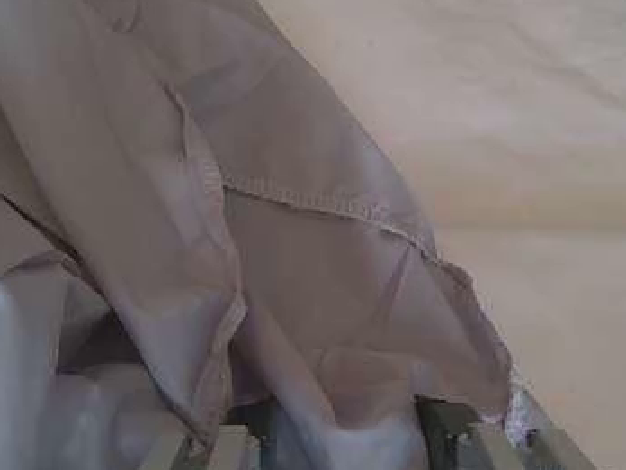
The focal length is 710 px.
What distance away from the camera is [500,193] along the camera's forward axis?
37.8 centimetres

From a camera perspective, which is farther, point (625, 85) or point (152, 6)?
point (625, 85)

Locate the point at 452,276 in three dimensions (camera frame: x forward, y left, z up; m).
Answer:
(0.285, -0.056, -0.017)

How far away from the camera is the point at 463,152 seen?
389 mm

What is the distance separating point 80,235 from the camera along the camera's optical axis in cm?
20.1

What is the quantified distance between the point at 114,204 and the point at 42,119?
0.032m

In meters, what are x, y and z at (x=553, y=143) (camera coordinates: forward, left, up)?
(0.422, -0.142, 0.054)

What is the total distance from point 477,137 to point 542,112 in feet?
0.213

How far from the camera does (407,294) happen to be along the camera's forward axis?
0.271m

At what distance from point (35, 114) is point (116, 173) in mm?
28

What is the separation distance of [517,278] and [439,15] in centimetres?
20.3

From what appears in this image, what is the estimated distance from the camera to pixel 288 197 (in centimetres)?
28.1

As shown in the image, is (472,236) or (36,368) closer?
(36,368)

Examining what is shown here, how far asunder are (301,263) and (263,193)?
0.033 m

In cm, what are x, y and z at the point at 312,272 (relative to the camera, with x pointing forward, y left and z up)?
(26.9, 0.0, -1.5)

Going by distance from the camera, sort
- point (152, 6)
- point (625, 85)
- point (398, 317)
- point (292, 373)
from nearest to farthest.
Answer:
point (292, 373)
point (398, 317)
point (152, 6)
point (625, 85)

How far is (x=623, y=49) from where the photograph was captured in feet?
1.738

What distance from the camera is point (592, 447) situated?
29.3 cm

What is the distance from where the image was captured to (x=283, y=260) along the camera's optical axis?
0.269 meters

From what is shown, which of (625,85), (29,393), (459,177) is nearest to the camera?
(29,393)

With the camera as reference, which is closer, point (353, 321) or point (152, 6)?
point (353, 321)

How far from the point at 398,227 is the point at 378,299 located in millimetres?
33

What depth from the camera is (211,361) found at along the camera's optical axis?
0.714ft
